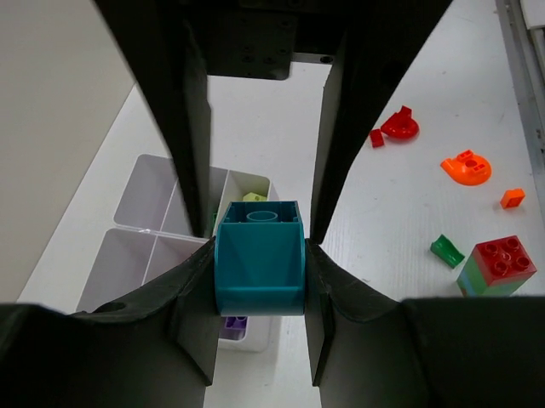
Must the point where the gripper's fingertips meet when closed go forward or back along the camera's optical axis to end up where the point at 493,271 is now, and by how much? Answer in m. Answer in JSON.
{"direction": "forward", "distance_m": 0.108}

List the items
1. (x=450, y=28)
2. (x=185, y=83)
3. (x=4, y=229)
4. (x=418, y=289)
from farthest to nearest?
(x=450, y=28), (x=4, y=229), (x=418, y=289), (x=185, y=83)

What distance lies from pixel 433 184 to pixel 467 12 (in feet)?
1.16

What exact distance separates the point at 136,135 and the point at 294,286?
59.7 centimetres

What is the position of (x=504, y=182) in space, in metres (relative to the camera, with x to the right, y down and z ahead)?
(0.270, -0.031, 0.388)

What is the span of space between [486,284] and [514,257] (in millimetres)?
30

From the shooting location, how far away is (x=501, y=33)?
19.96 inches

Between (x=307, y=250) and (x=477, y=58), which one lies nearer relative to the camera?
(x=307, y=250)

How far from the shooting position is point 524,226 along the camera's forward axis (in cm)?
35.7

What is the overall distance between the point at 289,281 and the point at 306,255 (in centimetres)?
1.1

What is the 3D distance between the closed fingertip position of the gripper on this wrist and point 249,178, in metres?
0.25

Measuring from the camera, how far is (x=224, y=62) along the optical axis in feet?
0.43

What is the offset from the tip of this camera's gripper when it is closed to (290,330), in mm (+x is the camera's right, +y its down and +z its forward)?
(23, 119, 220)

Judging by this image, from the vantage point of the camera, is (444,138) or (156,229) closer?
(156,229)

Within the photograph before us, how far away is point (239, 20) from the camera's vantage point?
0.379 ft

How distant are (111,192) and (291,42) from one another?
0.52 m

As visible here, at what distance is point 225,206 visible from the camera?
37.6 centimetres

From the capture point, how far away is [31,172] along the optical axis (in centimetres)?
51.6

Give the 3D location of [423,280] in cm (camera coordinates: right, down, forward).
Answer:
(16.0, 7.7, 35.8)

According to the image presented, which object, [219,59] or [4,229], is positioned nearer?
[219,59]

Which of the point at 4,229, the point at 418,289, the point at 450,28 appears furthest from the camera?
the point at 450,28

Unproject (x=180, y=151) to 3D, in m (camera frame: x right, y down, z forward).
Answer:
(-0.034, -0.020, 0.118)

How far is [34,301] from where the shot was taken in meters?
0.49

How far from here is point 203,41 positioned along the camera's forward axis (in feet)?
0.40

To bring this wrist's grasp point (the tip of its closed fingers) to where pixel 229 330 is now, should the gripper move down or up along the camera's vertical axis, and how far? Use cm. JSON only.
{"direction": "down", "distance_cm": 11.0}

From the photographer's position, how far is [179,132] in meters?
0.11

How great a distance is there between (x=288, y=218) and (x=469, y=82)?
46.4cm
